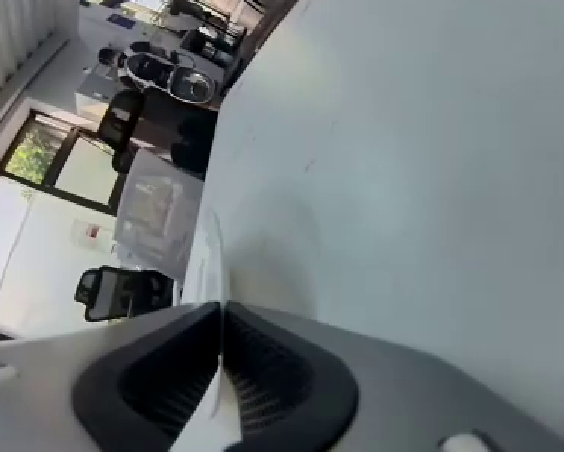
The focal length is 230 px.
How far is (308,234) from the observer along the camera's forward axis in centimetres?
13.7

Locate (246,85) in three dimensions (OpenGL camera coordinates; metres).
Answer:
(-0.047, 0.215, -0.308)

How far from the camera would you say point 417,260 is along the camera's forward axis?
87 mm

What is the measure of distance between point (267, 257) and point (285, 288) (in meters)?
0.030

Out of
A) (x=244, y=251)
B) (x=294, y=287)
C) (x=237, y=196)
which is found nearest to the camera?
(x=294, y=287)

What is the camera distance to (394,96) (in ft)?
0.352

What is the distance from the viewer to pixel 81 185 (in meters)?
1.982

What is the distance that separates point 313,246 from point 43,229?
9.677 ft

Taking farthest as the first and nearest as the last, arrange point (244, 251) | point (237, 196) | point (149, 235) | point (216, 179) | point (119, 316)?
point (119, 316)
point (149, 235)
point (216, 179)
point (237, 196)
point (244, 251)

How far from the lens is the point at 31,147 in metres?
1.585

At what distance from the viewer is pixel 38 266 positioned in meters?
1.566

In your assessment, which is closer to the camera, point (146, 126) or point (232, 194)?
point (232, 194)

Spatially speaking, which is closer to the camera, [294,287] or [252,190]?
[294,287]

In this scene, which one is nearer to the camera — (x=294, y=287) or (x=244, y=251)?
(x=294, y=287)

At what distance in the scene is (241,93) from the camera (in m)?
0.316

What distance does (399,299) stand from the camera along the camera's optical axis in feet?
0.290

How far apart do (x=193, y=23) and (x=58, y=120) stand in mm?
2595

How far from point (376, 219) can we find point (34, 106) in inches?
141.76

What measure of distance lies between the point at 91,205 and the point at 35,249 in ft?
2.671

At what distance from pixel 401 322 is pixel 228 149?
27.4 centimetres

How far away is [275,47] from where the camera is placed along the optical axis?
0.833ft

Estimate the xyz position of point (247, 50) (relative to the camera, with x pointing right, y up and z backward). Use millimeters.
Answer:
(-340, 2245, -2416)

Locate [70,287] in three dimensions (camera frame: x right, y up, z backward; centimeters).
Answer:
(-215.7, -75.3, -176.2)
